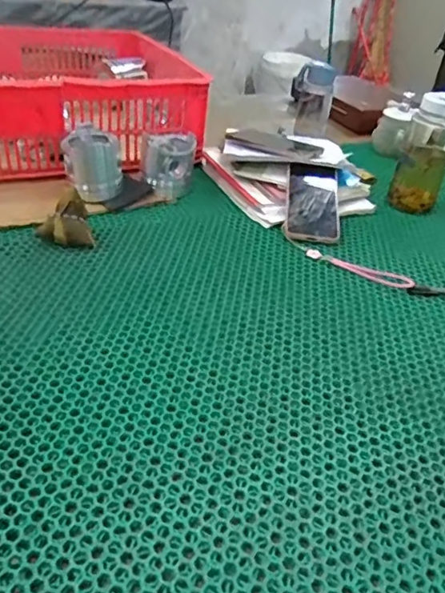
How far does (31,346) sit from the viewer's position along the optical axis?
53.2 cm

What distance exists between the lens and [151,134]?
848 millimetres

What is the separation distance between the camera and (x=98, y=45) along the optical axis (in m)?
1.107

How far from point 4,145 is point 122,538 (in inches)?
24.92

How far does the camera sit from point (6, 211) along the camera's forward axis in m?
0.741

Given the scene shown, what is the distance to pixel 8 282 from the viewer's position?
0.619 m

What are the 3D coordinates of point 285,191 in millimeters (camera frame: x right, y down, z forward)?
(97, -161, 807)

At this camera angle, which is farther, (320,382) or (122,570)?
(320,382)

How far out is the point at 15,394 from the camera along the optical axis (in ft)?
1.565

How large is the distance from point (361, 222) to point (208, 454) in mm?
499

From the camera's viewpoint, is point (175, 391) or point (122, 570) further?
point (175, 391)

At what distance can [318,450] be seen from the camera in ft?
1.479

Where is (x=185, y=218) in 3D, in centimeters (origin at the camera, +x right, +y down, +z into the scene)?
(-5.5, -11.6, 78.8)

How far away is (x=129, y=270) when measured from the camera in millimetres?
656

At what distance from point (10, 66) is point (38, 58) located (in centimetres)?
5.8

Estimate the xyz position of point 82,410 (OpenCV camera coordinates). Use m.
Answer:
(-0.125, 0.102, 0.469)

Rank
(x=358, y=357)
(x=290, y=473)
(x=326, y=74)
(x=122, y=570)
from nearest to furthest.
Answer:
1. (x=122, y=570)
2. (x=290, y=473)
3. (x=358, y=357)
4. (x=326, y=74)

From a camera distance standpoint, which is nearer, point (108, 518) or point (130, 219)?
point (108, 518)

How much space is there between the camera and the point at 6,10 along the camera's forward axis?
1.932 metres

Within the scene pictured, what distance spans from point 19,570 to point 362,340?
395 mm

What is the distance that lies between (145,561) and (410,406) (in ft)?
0.927

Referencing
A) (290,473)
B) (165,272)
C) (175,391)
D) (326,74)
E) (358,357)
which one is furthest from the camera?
(326,74)

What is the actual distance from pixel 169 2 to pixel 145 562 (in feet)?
7.339
